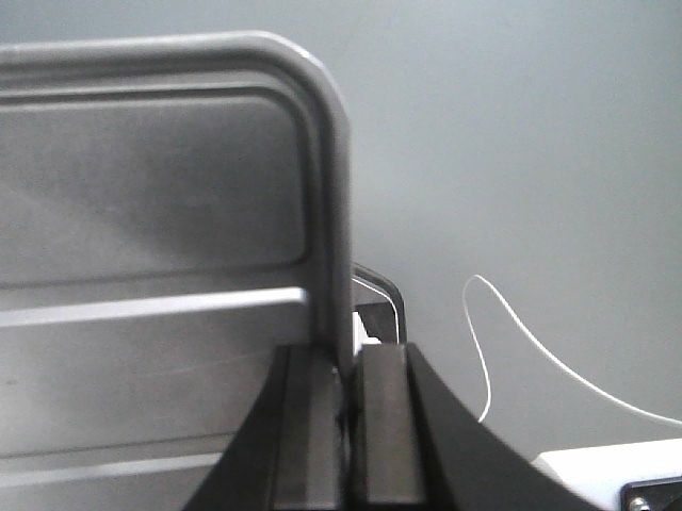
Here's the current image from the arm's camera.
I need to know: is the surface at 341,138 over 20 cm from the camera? nope
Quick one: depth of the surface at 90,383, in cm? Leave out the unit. 11.9
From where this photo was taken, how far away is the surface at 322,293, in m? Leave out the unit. 0.115
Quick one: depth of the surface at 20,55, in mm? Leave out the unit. 93
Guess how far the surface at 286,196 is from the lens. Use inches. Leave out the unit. 4.2
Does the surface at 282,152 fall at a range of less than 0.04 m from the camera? nope
